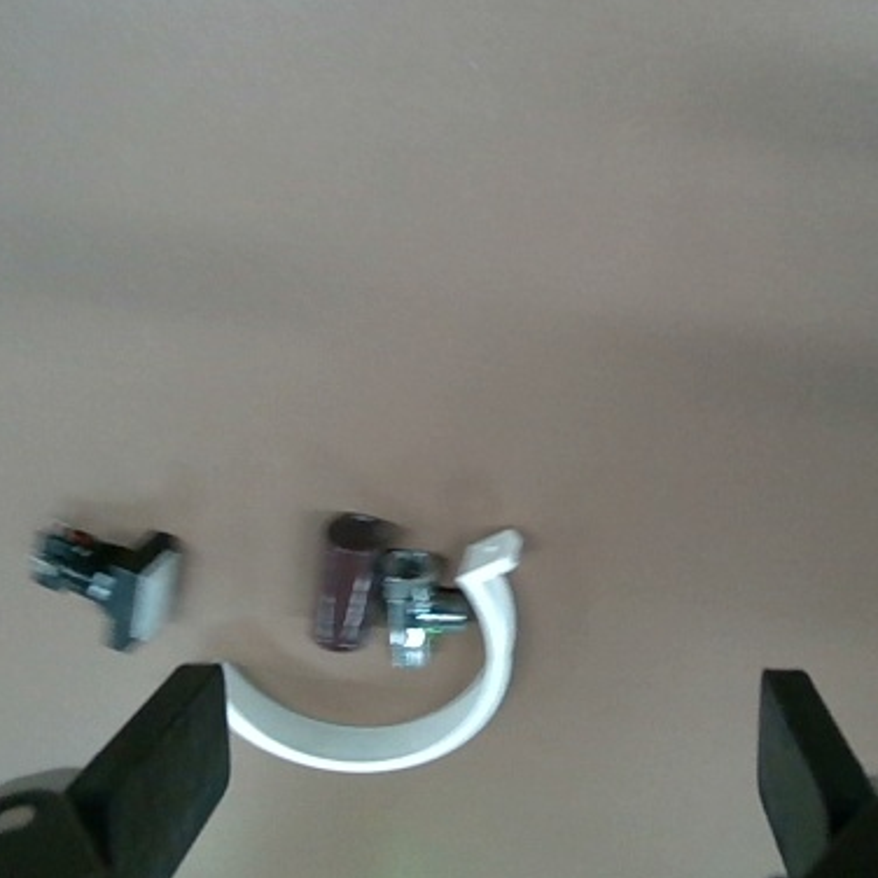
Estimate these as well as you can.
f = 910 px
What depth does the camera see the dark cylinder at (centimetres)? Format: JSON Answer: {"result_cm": 41.2}
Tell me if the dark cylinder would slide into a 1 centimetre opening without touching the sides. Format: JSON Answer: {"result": false}
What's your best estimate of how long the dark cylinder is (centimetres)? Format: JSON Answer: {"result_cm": 6.5}
